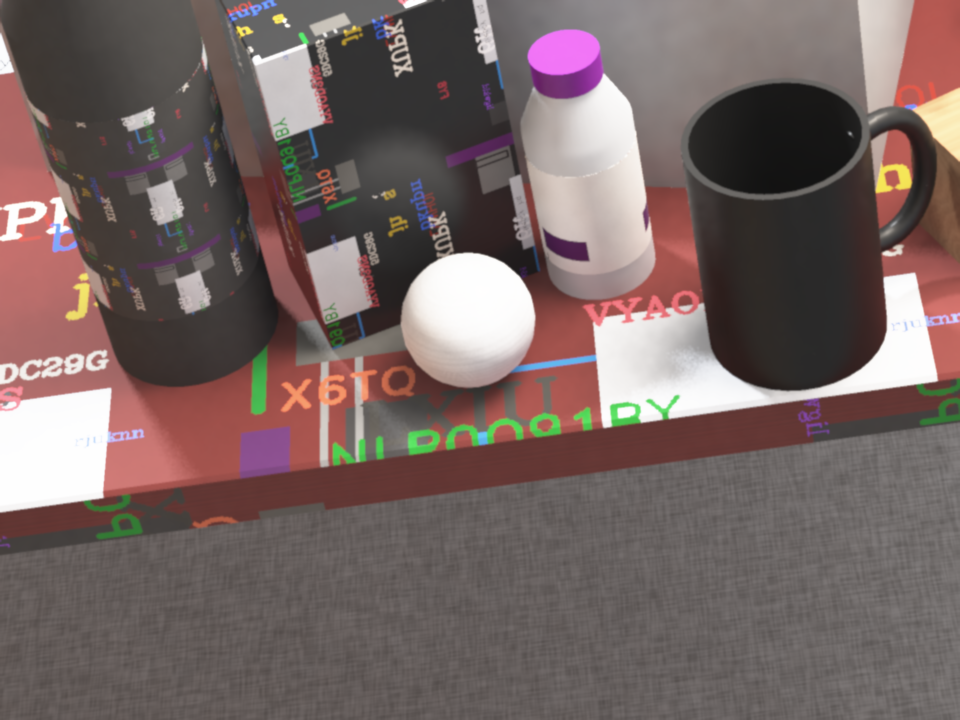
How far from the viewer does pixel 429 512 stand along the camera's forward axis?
7.840 ft

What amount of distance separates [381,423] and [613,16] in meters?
0.203

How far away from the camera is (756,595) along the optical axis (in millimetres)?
2268

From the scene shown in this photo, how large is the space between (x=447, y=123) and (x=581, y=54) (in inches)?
2.52

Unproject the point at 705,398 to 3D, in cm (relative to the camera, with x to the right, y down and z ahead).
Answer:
(9.4, 1.6, 123.1)

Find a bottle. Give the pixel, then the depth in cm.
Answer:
[585, 171], 123.6 cm

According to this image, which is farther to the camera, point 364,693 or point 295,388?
point 364,693

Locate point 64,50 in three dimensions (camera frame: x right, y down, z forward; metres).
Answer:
(-0.165, -0.123, 1.164)

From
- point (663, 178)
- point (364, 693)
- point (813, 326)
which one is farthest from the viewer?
point (364, 693)

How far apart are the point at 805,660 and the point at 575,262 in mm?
998

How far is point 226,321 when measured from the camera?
1.272 metres

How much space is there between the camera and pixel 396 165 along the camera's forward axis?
4.065 ft

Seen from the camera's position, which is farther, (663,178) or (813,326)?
(663,178)

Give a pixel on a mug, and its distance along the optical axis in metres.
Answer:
[802,245], 1.170 metres

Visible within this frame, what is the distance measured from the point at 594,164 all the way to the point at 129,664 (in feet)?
3.872

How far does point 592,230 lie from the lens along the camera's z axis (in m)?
1.258

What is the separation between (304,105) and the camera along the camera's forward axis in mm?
1203

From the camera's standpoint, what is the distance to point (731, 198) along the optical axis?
45.67 inches

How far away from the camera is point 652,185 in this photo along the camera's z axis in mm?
1335
